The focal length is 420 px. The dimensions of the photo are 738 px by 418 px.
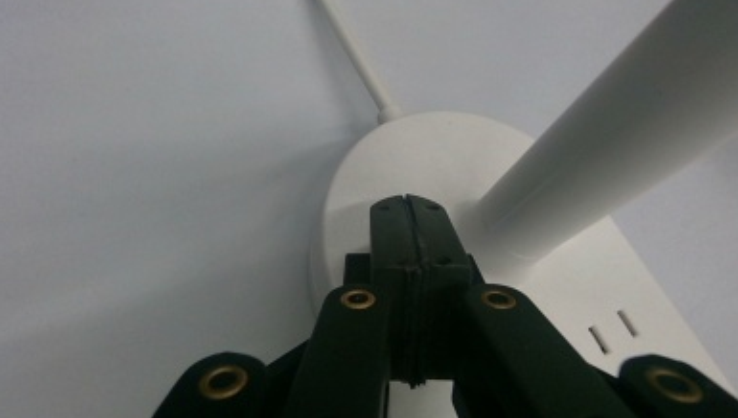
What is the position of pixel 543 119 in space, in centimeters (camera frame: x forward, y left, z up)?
(20.3, -8.5, 4.4)

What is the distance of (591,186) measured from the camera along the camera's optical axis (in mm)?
81

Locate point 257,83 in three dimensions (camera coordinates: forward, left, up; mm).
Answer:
(169, 46, 51)

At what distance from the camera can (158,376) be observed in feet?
0.377

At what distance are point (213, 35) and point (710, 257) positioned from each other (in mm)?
241

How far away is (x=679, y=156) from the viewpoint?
0.228ft

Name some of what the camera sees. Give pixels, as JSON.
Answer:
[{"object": "thin white cord", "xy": [347, 48]}]

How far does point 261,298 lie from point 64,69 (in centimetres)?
11.3

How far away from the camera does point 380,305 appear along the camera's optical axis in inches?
2.73

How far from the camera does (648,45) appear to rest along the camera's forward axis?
2.52 inches

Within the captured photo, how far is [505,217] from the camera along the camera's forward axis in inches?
3.92

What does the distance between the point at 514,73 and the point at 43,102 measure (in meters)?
0.203

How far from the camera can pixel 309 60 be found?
0.597 feet

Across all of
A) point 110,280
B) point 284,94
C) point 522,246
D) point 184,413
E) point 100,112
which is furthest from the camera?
point 284,94

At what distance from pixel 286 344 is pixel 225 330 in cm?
1.9

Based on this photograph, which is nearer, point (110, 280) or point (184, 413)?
point (184, 413)

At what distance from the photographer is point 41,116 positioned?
14.1 cm

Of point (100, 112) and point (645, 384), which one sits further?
point (100, 112)
